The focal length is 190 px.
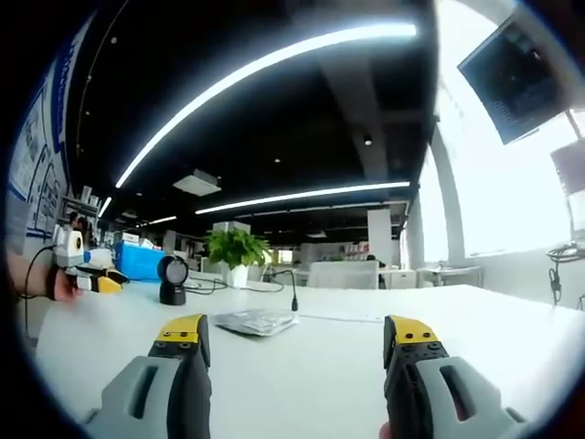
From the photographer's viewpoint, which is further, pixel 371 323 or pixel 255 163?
pixel 255 163

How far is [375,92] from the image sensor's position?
1871mm

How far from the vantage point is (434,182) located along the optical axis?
260.8 cm

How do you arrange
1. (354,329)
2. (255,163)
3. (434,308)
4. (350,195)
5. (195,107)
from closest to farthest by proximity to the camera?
(354,329) < (434,308) < (195,107) < (255,163) < (350,195)

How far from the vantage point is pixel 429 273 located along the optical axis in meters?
1.651

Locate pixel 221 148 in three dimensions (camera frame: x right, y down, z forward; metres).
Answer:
(-1.447, -1.352, 2.994)

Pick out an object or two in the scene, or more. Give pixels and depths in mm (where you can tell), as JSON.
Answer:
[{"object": "potted plant", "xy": [237, 250], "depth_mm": 915}, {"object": "blue box", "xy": [143, 262], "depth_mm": 582}, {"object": "scanner", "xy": [170, 281], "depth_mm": 408}, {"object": "thin stalk microphone", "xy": [293, 291]}]

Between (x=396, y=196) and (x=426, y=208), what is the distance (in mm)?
1349

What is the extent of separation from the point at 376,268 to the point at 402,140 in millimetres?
2530

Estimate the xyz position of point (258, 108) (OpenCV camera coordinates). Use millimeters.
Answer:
(-622, -1591, 2231)

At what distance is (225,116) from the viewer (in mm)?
2307

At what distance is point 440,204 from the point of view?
96.55 inches

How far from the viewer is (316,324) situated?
39.7cm

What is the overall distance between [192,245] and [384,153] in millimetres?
5335

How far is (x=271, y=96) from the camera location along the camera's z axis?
204.9 centimetres

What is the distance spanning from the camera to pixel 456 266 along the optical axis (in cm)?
166.5

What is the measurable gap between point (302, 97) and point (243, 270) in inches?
86.09

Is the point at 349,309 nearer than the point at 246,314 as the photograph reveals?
No
